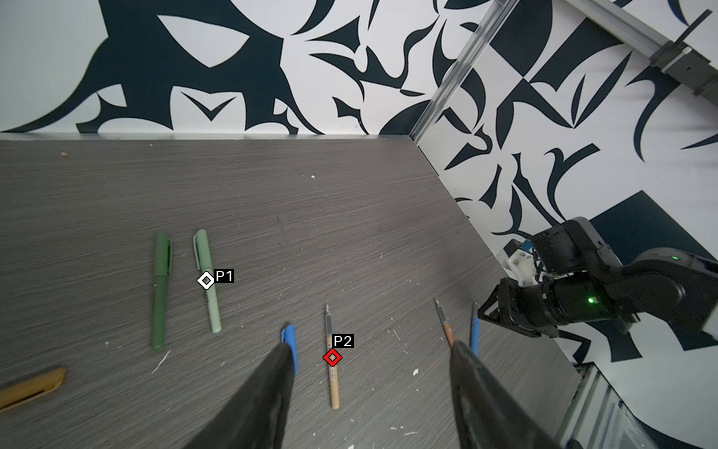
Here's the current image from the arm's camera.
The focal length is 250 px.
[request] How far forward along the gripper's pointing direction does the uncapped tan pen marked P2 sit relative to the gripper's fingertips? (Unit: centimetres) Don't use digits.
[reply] seventeen centimetres
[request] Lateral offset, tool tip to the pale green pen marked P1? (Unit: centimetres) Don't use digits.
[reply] left by twenty-one centimetres
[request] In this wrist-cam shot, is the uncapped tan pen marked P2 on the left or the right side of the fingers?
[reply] left
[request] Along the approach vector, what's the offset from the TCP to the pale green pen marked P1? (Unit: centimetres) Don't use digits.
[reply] twenty centimetres
